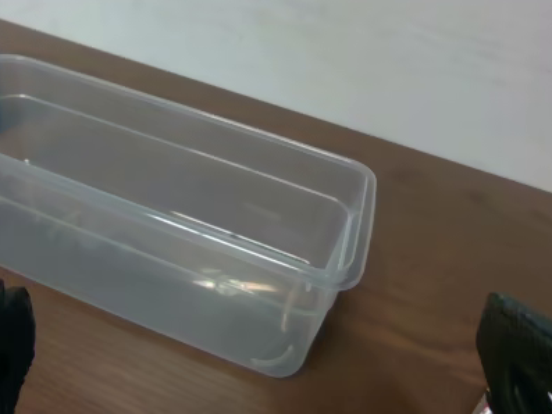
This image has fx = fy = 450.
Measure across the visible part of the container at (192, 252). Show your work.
True size: about 15.3 cm
Opposite edges: (76, 296), (142, 94)
Size in pixels = sqrt((142 - 76)^2 + (296 - 94)^2) = 213 px
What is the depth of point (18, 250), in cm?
29.5
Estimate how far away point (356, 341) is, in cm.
31.2
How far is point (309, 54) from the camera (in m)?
0.594
